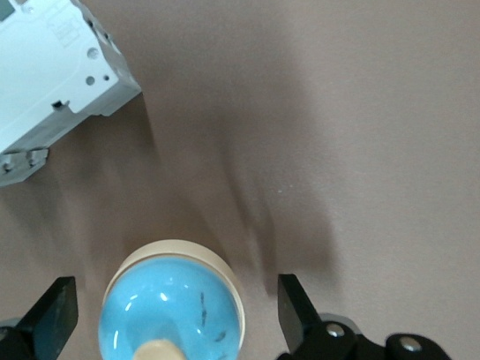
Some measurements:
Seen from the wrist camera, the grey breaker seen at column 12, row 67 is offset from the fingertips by 5.6 cm left.
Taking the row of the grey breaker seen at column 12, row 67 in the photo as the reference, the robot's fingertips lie below it.
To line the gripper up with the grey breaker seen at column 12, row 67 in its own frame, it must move 9.6 cm up.
